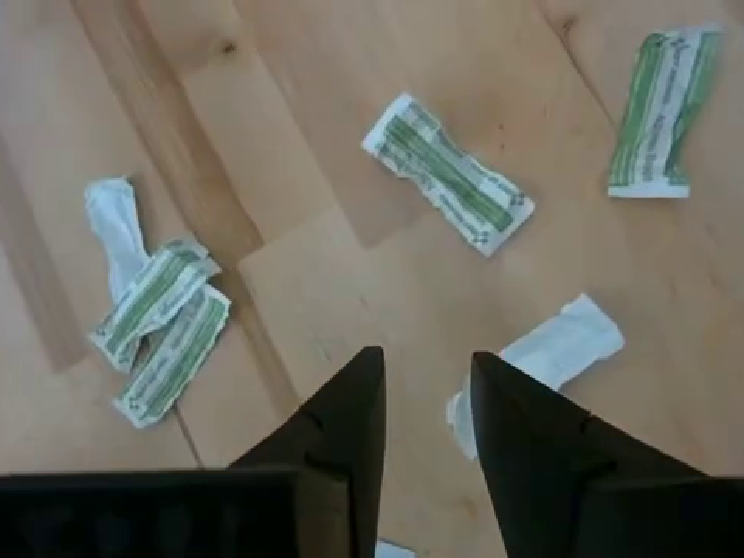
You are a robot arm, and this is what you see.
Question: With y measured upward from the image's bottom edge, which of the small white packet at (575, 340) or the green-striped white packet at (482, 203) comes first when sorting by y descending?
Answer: the green-striped white packet

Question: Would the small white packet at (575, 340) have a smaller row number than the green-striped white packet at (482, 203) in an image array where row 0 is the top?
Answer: no

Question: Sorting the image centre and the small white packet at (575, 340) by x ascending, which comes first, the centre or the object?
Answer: the centre

